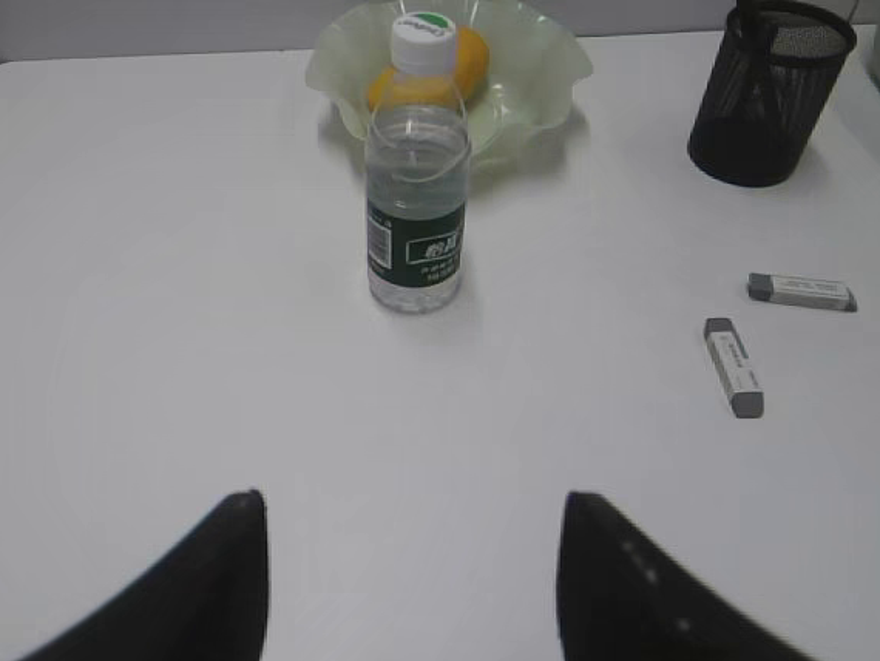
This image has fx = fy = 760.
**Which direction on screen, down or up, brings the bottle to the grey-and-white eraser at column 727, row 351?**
Down

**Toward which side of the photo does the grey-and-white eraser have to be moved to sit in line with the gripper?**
Left

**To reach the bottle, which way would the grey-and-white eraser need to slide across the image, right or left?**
Left

